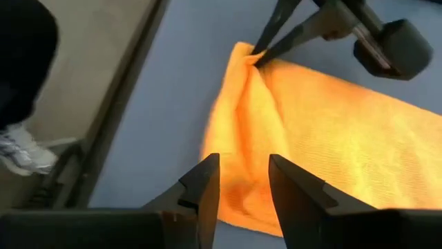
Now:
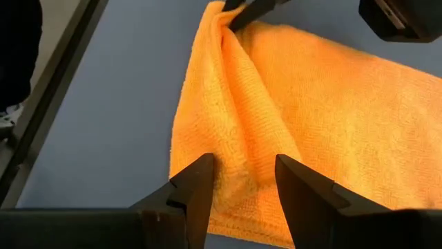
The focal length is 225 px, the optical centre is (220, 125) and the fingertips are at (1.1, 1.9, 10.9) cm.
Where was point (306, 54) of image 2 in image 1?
[315, 87]
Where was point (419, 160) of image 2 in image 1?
[412, 175]
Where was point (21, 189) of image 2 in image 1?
[90, 193]
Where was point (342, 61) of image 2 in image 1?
[345, 94]
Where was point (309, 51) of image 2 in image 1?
[318, 85]
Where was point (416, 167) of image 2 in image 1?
[410, 180]
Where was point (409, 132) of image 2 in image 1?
[402, 152]
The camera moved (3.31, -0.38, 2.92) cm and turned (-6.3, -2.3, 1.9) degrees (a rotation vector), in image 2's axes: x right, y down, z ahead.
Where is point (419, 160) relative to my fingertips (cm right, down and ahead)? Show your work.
Same point in image 1: (412, 175)
Lens distortion: small, but the parallax is too slight for a reliable depth
Estimated depth ≈ 15.6 cm
Right of the camera ≈ 14.0 cm
Down from the camera ≈ 2.4 cm
From the fingertips = (right, down, depth) - fingertips = (14.0, 2.4, 15.6) - (1.1, 1.9, 10.9) = (12.9, 0.5, 4.7) cm
Would closing now pinch that exact spot? no
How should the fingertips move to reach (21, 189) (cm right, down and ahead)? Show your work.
Same point in image 1: (90, 193)
Lens distortion: small
Corrected for the turn = (90, 193) rotated by (6.3, 2.3, -1.9) degrees = (107, 169)
Shift in x = 107 - 21 = 86 px
Pixels from centre = 107 - 220 = -113 px
Depth = (focal length · move right - pixels from centre · move ahead) / shift = (225 · 3.31 - (-113) · 2.92) / 86 = (744.75 - (-329.96)) / 86 = 1074.71 / 86 = 12.5 cm
Right of the camera ≈ -11.2 cm
Down from the camera ≈ 3.6 cm
From the fingertips = (right, down, depth) - fingertips = (-11.2, 3.6, 12.5) - (1.1, 1.9, 10.9) = (-12.3, 1.7, 1.6) cm
Would closing now pinch that exact spot? no
